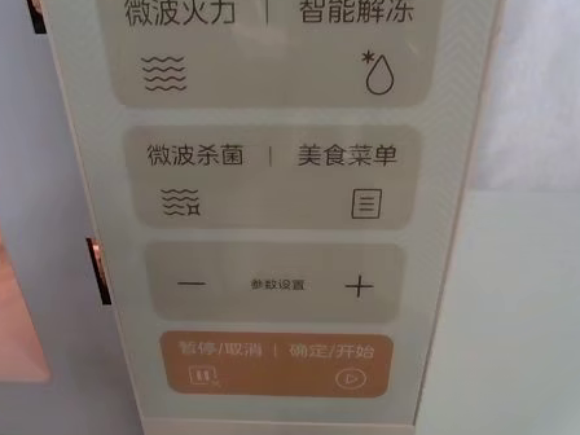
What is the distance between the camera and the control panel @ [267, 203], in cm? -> 10.7cm
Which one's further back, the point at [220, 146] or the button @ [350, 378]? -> the button @ [350, 378]
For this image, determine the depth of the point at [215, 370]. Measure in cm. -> 13.1cm
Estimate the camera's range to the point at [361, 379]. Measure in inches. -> 5.2in
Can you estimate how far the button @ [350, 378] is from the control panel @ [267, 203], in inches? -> 2.2in
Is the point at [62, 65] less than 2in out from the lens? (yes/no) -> no
